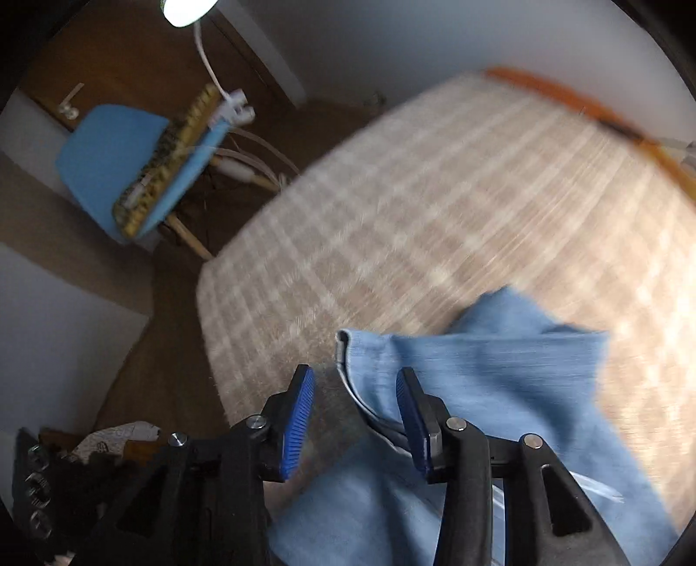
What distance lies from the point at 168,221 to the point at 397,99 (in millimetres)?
834

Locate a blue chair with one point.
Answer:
(118, 174)

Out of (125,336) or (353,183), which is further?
(125,336)

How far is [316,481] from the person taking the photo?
155 mm

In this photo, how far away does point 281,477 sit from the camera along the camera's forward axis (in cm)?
6.3

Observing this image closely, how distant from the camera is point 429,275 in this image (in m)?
0.202

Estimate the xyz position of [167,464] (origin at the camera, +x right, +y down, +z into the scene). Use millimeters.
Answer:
(-53, 49, 52)

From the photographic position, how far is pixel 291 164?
987mm

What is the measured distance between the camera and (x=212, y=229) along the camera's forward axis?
107.6cm

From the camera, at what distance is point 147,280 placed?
1.163m

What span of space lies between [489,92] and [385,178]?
0.744 feet

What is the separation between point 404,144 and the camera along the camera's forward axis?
0.271m

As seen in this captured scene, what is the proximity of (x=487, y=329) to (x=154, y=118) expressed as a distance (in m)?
1.025

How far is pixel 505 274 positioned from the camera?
0.574 ft

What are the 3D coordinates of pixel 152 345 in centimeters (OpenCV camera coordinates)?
(-92.6, 22.4, 98.9)

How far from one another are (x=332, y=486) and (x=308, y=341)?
12.5 centimetres

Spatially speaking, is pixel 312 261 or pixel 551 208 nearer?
pixel 551 208

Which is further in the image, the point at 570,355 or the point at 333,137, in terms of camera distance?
the point at 333,137
